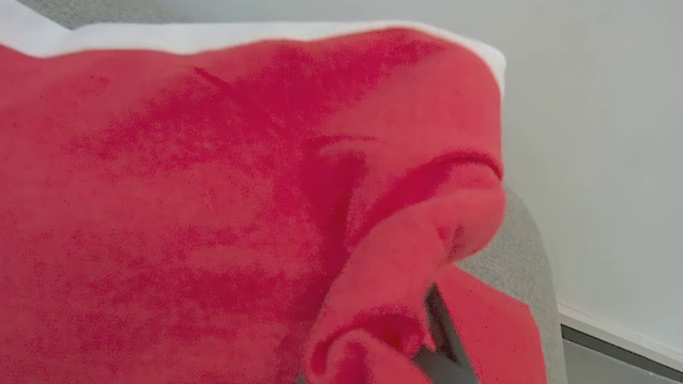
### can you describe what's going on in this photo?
a piece of bright red fabric with a white layer along its top edge is draped over a grey fabric surface. it's bunched up towards the right, with a dark gripper-like part near the bottom. a pale wall fills the background on the right.

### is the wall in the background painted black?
no, the wall is a pale grey or off-white colour.

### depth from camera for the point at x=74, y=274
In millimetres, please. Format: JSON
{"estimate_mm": 163}

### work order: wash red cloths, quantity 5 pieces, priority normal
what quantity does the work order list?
5 pieces

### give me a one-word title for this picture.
fabric

